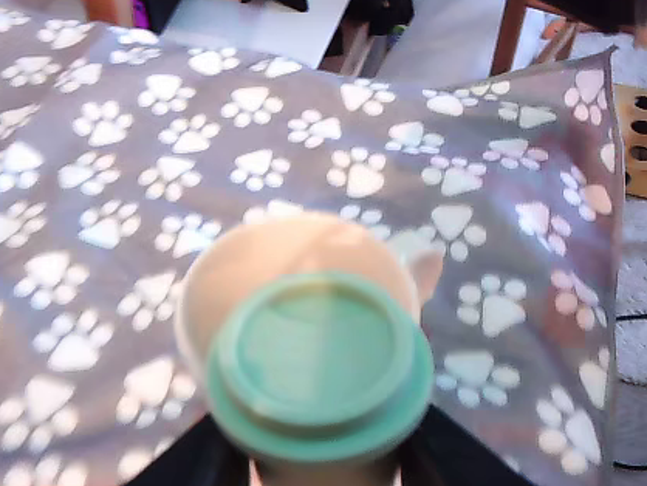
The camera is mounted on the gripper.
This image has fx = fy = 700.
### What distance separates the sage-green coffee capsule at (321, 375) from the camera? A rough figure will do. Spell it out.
ten centimetres

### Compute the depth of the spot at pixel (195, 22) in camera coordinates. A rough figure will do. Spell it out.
one hundred two centimetres

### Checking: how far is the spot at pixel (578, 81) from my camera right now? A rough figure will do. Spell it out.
forty-one centimetres

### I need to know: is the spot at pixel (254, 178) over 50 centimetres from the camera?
no

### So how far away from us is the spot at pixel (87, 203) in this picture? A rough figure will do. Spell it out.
thirty-six centimetres

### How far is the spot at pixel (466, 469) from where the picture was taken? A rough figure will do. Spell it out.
ten centimetres

